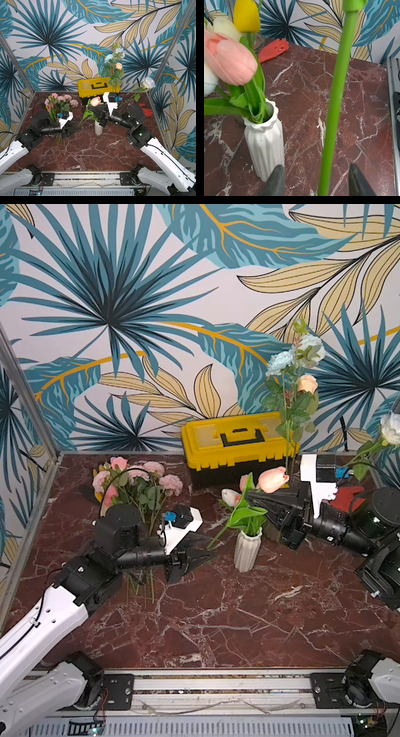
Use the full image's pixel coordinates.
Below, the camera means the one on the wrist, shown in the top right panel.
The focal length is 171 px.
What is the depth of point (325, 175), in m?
0.08
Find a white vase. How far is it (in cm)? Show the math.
Location: (265, 149)
Edge pixels: (247, 144), (282, 136)
Apparent size = sqrt((282 - 247)**2 + (144 - 136)**2) = 36 px
Real size ~ 5.6 cm
Distance = focal length * real size / apparent size = 171 * 5.6 / 36 = 26.6 cm
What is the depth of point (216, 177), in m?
0.35
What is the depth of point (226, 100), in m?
0.21
